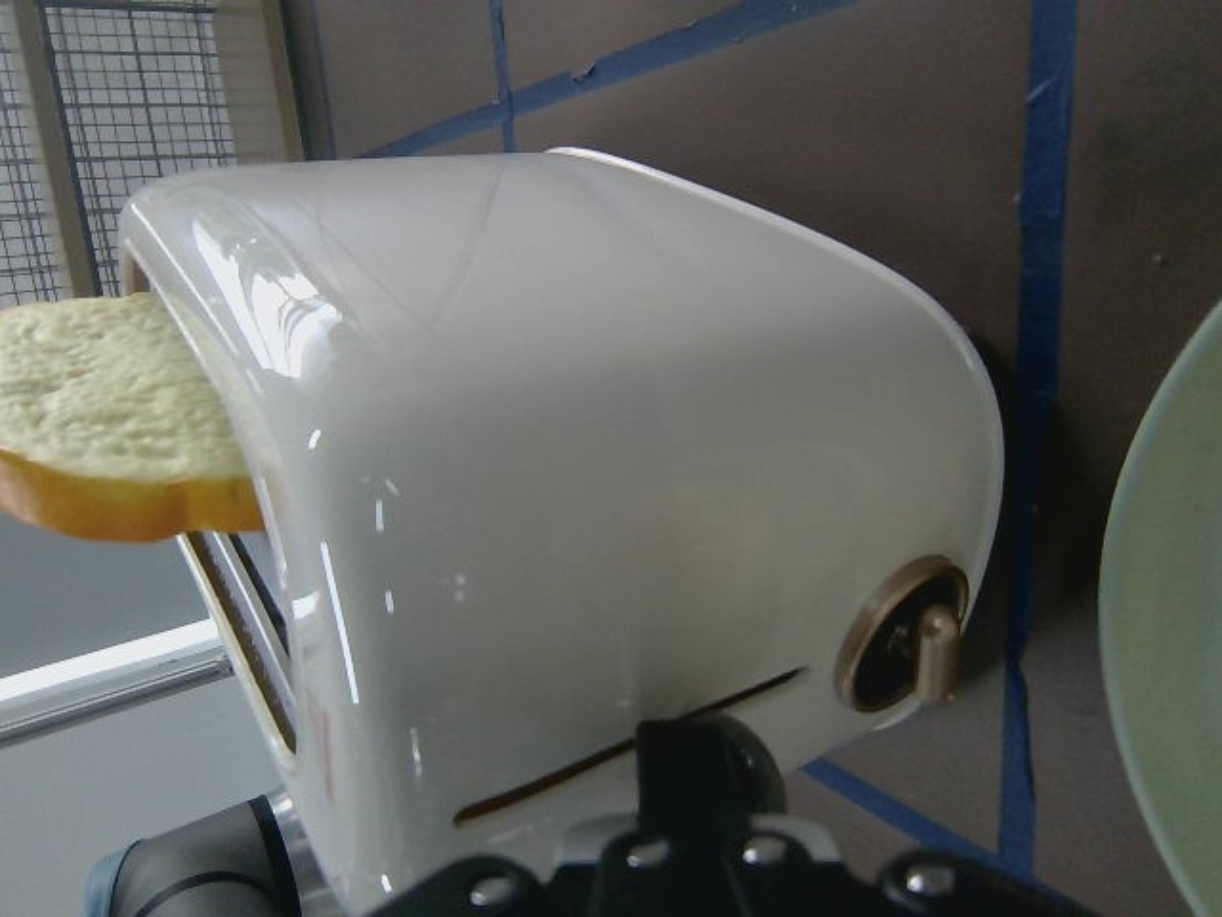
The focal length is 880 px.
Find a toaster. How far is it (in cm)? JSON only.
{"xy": [571, 438], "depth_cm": 15.0}
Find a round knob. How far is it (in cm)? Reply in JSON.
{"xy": [907, 640], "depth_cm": 19.0}
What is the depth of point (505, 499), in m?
0.144
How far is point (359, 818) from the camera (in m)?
0.146
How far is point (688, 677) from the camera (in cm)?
16.2
